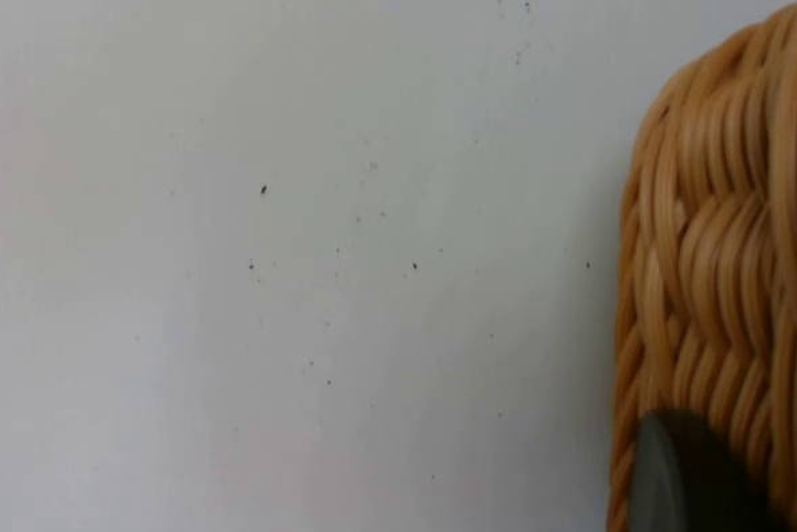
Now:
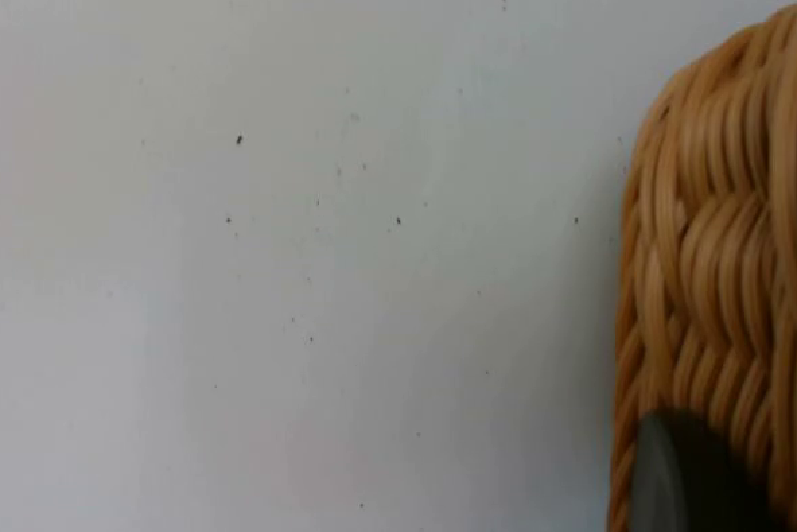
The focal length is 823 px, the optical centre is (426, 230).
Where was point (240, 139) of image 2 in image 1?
[264, 189]
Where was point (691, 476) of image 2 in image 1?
on the gripper
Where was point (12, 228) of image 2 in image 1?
[47, 276]
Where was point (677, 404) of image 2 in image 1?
on the gripper
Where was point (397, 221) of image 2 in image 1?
[414, 268]
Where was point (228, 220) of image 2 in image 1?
[251, 267]
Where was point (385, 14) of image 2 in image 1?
[404, 70]
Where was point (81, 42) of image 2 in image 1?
[116, 99]
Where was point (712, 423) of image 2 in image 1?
on the gripper
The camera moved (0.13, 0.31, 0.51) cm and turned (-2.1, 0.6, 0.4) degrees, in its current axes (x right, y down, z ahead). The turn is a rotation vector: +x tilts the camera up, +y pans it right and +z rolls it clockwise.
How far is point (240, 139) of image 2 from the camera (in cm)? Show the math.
In image 1: (264, 189)
Lens distortion: small
Corrected for the turn = (264, 189) rotated by (2.1, -0.6, -0.4) degrees = (254, 160)
Parallax in y = 160 - 139 = 21 px
Pixels from centre = 160 - 230 = -70 px
Depth = (focal length * move down - pixels from centre * move ahead) / parallax = (823 * 0.31 - (-70) * 0.51) / 21 = (255.13 - (-35.7)) / 21 = 290.83 / 21 = 13.8 cm
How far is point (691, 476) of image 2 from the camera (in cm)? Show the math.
In image 1: it moves with the camera, so can't triangulate
Depth by eye ≈ 9.6 cm
